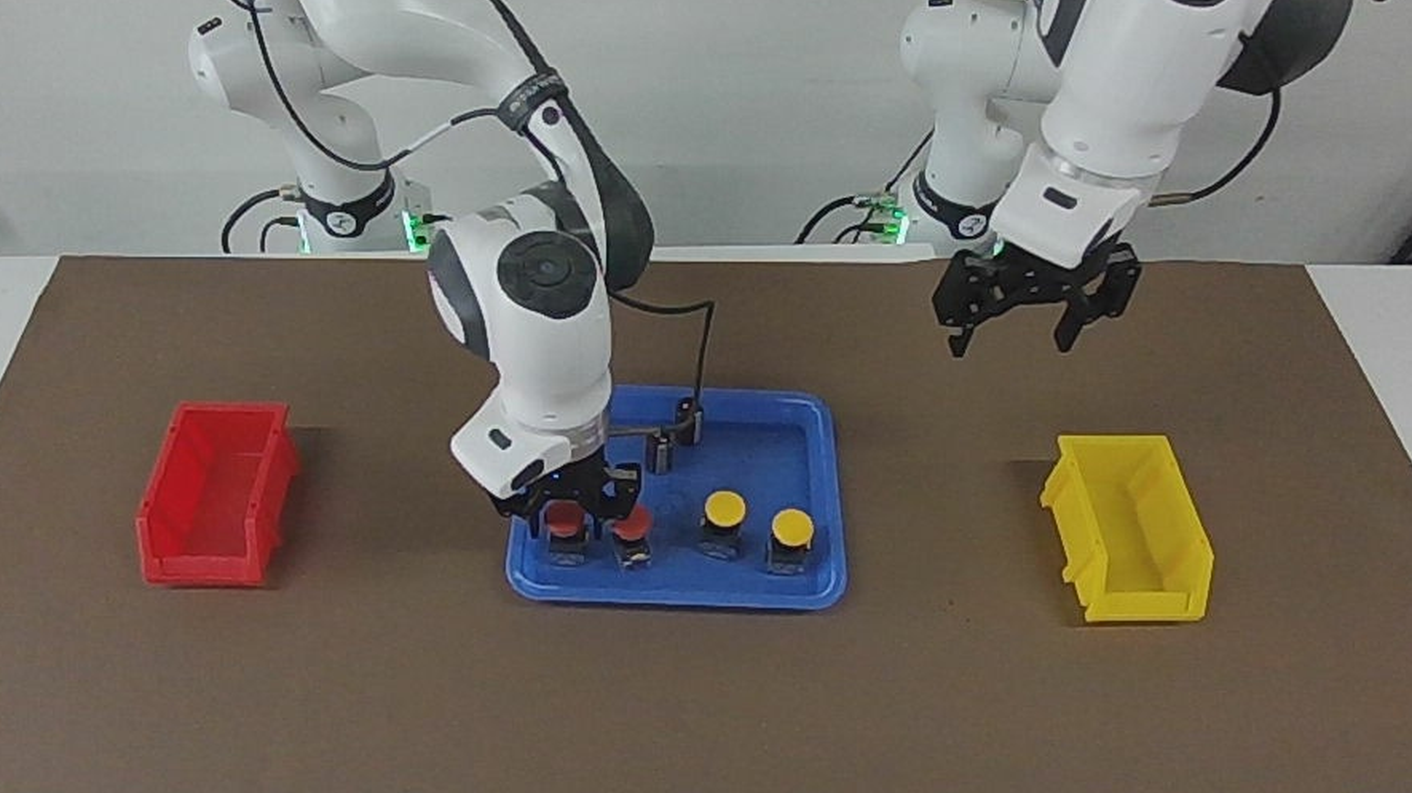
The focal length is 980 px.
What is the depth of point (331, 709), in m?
0.90
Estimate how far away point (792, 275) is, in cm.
123.8
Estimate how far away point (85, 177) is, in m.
1.85
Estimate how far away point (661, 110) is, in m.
1.79
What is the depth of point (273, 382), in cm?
111.8
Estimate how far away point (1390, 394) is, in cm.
114.5
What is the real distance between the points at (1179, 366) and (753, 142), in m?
0.95
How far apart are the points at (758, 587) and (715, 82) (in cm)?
112.3
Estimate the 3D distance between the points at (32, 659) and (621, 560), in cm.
56.3
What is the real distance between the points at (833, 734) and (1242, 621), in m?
0.43
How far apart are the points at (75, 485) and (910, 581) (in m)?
0.87
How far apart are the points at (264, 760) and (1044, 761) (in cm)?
69.9
